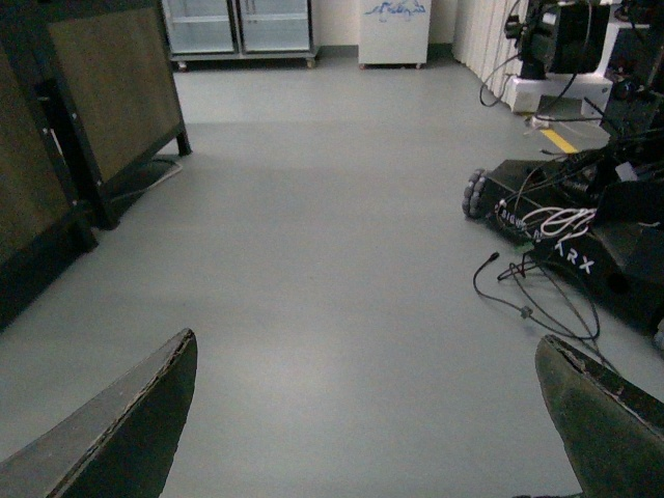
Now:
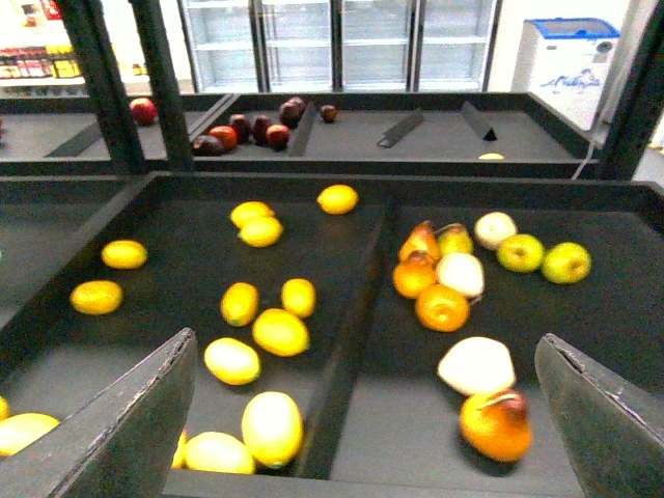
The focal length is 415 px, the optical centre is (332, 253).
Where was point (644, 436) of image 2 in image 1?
on the gripper
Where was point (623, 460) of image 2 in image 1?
on the gripper
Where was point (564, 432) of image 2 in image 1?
on the gripper
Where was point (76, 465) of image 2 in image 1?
on the gripper
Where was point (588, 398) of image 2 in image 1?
on the gripper
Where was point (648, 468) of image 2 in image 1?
on the gripper
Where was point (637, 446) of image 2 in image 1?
on the gripper
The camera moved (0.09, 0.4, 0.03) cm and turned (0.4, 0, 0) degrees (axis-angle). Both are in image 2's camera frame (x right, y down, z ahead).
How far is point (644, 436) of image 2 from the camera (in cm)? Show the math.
In image 1: it moves with the camera, so can't triangulate
Estimated depth ≈ 6.9 cm
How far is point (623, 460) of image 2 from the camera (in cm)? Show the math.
In image 1: it moves with the camera, so can't triangulate
Estimated depth ≈ 7.4 cm
